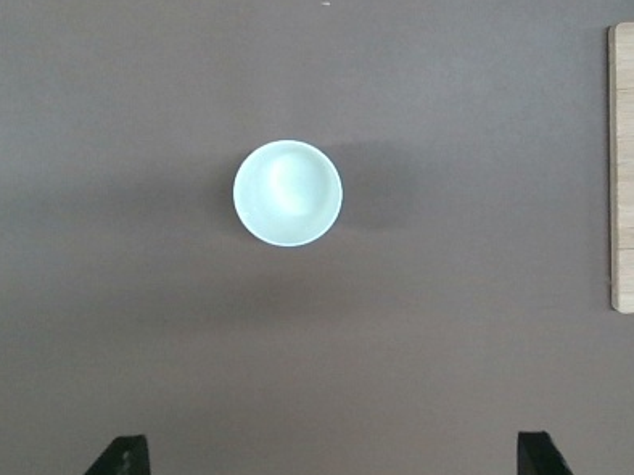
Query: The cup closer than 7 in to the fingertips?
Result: Nope
